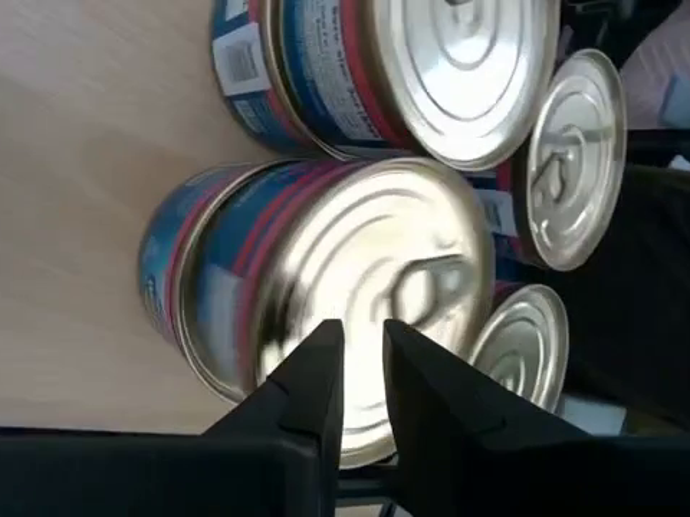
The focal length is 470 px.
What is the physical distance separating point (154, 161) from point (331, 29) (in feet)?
0.25

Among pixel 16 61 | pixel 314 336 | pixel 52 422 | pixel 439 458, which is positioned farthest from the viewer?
pixel 52 422

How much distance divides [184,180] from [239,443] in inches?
5.84

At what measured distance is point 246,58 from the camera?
0.15 meters

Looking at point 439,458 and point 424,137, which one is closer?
point 439,458

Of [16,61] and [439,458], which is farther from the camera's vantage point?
[16,61]

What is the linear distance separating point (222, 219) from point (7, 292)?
72 millimetres

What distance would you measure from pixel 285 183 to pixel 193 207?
0.120 feet

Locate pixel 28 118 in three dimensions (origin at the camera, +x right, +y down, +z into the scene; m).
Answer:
(-0.094, -0.042, 0.132)

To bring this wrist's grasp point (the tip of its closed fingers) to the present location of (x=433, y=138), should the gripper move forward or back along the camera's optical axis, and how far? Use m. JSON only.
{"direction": "forward", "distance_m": 0.027}

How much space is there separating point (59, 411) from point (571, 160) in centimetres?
21.2

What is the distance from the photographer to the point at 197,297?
0.13 m

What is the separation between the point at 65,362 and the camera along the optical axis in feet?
0.49

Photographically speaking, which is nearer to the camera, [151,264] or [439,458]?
[439,458]

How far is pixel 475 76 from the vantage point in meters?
0.14

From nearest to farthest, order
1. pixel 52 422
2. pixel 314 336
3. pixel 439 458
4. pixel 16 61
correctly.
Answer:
pixel 439 458 < pixel 314 336 < pixel 16 61 < pixel 52 422

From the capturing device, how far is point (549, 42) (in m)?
0.16

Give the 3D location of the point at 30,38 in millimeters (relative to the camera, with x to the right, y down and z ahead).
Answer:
(-91, -64, 129)

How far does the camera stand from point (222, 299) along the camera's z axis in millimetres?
121

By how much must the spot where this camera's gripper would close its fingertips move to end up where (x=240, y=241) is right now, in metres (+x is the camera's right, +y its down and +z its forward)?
(-0.031, -0.025, 0.011)

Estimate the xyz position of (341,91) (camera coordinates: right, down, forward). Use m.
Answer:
(-0.001, -0.048, 0.134)

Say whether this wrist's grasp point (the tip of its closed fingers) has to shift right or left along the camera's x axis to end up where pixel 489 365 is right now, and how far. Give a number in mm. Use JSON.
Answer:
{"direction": "right", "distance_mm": 53}

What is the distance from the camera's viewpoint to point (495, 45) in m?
0.14

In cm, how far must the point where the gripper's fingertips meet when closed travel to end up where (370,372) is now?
2.3

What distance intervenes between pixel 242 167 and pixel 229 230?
0.04 meters

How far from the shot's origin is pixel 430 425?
0.234 feet

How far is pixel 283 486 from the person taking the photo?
0.116 ft
